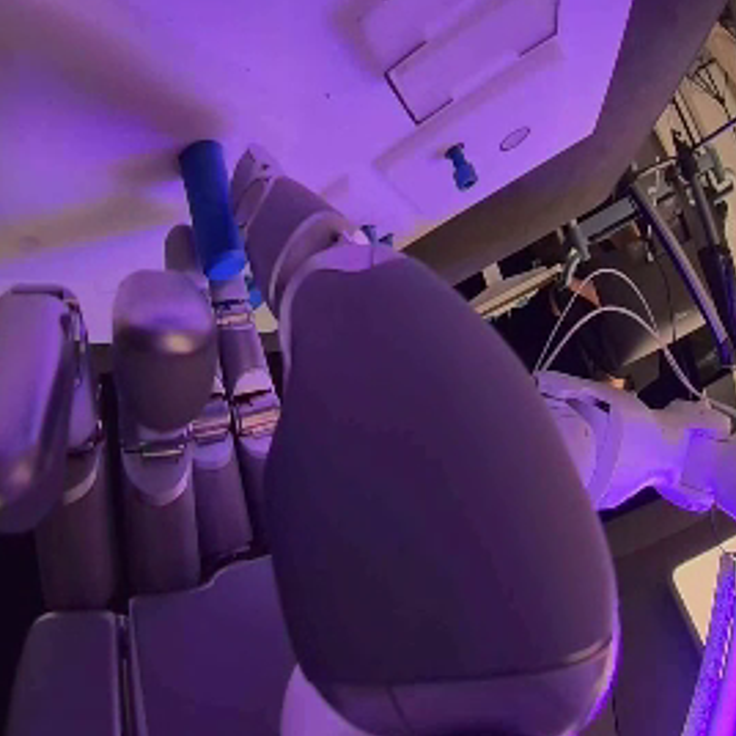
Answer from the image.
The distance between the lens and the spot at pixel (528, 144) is 24.2 cm.
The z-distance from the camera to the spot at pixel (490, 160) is 24.0 cm.
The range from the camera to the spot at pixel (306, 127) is 14.2 cm.
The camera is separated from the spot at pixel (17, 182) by 8.2 cm.
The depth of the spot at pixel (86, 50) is 6.5 cm.
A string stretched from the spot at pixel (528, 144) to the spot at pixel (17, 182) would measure 30.0 cm.
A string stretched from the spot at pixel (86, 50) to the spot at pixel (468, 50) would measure 12.7 cm.
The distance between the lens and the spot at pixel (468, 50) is 11.5 cm.
